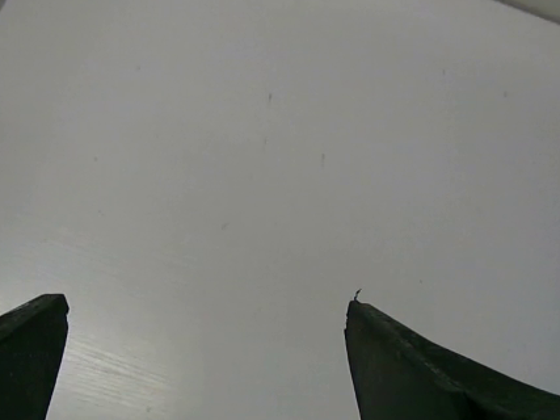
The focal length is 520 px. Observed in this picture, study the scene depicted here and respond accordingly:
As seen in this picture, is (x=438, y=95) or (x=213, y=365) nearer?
(x=213, y=365)

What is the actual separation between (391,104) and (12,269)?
438mm

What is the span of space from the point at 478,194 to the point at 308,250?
21.4 centimetres

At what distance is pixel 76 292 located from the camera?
17.02 inches

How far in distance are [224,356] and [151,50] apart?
33.0cm

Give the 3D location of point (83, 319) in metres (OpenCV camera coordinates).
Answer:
(-0.170, 0.094, 0.425)

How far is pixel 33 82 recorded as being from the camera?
500mm

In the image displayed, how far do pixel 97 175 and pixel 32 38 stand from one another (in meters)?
0.169

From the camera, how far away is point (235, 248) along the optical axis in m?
0.490

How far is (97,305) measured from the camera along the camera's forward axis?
0.433m

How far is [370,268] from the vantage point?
52.1cm

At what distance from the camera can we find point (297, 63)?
59.8 centimetres

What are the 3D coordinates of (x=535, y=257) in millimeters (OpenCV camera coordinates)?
(275, 53, 583)

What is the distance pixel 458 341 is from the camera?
517mm

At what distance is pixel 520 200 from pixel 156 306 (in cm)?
42.1

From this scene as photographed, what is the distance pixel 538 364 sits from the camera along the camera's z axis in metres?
0.532

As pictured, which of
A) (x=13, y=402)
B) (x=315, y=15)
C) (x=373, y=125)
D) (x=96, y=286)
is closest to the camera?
(x=13, y=402)

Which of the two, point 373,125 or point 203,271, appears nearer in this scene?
point 203,271

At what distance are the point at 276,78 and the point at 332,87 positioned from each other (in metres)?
0.065

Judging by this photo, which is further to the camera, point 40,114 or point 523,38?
point 523,38

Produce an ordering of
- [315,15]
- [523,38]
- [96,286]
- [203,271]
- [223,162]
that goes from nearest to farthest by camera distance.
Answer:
[96,286] → [203,271] → [223,162] → [315,15] → [523,38]

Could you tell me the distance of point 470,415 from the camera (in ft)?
0.248

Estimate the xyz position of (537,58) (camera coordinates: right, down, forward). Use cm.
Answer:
(32.4, -19.1, 70.6)
